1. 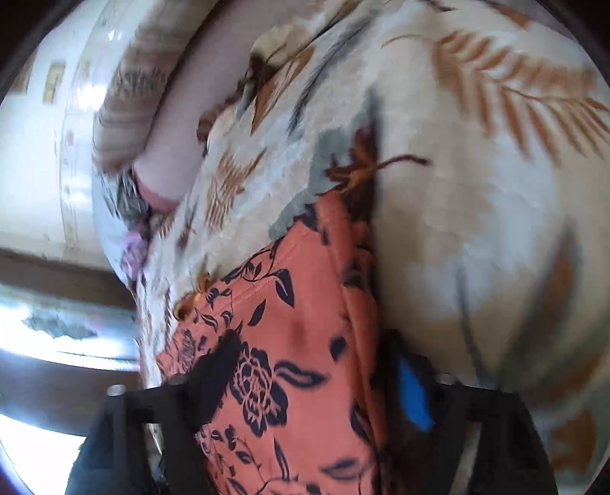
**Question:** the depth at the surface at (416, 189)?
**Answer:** 0.096 m

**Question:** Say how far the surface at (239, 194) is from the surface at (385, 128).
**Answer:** 0.171 m

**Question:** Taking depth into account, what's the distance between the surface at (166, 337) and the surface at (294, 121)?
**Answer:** 0.424 m

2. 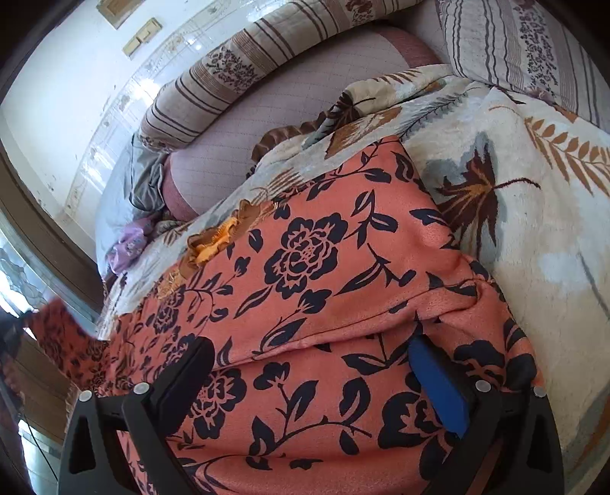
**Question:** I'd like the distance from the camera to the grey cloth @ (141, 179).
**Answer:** 0.514 m

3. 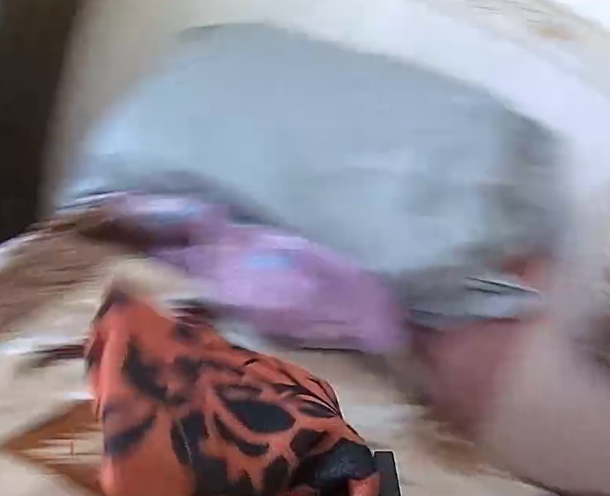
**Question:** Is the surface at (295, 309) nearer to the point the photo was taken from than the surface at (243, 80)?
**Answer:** yes

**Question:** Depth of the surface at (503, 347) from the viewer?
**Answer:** 0.518 m

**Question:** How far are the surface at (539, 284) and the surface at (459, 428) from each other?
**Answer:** 0.212 m

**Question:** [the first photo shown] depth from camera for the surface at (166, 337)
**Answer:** 0.380 m

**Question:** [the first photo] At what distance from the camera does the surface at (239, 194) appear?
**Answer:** 0.237 m

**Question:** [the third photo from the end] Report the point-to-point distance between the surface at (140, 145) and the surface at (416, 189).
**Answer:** 0.607 m

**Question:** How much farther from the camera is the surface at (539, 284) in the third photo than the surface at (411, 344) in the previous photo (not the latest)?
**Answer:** 0.472 m

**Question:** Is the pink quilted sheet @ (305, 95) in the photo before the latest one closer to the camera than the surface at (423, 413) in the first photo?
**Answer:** no

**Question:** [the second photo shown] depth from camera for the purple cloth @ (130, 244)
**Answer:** 0.505 m

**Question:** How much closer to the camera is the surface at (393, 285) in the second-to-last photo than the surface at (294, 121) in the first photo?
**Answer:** 0.083 m

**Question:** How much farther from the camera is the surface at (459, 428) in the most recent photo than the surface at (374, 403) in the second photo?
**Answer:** 0.429 m

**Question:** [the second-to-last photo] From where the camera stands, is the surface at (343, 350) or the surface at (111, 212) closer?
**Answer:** the surface at (343, 350)

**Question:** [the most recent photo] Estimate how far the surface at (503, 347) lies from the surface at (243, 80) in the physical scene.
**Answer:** 0.511 m

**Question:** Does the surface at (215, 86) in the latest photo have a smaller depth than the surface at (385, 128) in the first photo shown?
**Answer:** no

